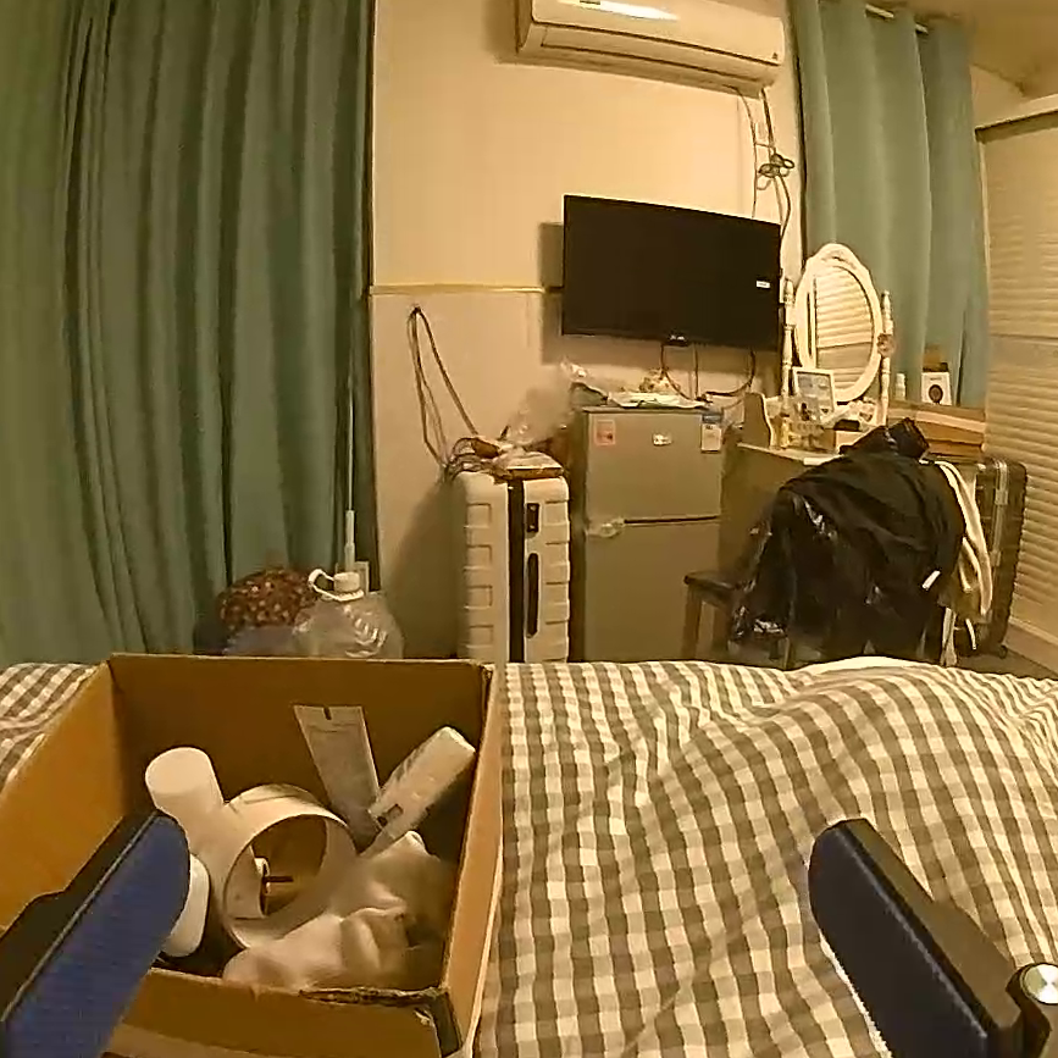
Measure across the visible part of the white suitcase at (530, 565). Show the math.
Physical size ≈ 27.0 cm
Endpoints: (463, 567), (569, 565)
Size in the image = √((569 − 463)² + (567 − 565)²) = 106 px
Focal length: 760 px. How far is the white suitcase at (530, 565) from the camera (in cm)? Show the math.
Distance from the camera = focal length × physical size / size in the image = 760 × 27.0 / 106 = 193.6 cm
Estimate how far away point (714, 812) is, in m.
0.363
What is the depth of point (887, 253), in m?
2.204
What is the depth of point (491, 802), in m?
0.311
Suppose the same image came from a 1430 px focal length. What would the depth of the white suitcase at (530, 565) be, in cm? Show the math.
Distance from the camera = focal length × physical size / size in the image = 1430 × 27.0 / 106 = 364.2 cm
